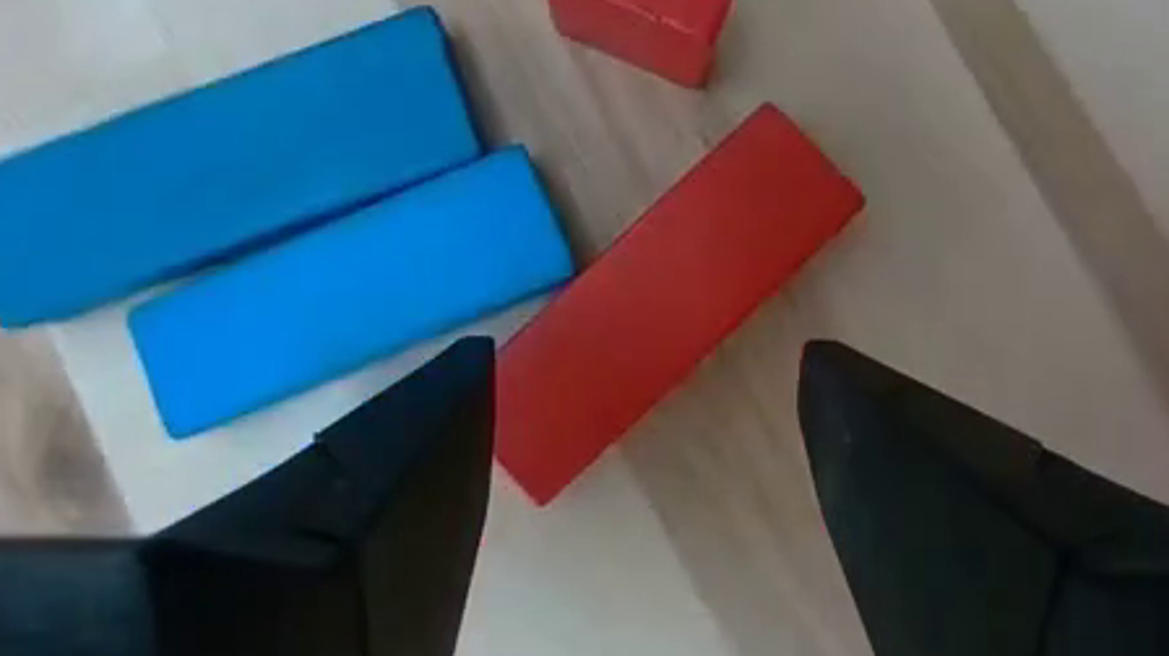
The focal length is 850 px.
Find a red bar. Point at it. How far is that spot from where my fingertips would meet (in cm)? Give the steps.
Where the fingertips would meet: at (656, 379), depth ≈ 11.0 cm
Red bar: at (678, 298), depth ≈ 14.1 cm
Forward = object depth − fingertip depth = 14.1 − 11.0 = 3.1 cm
Right of the fingertips ≈ 0.7 cm
Down from the fingertips ≈ -0.8 cm
Distance = √(forward² + right² + down²) = √(3.1² + 0.7² + (-0.8)²) = 3.3 cm
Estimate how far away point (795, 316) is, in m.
0.154
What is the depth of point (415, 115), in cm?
14.5
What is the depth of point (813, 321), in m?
0.154
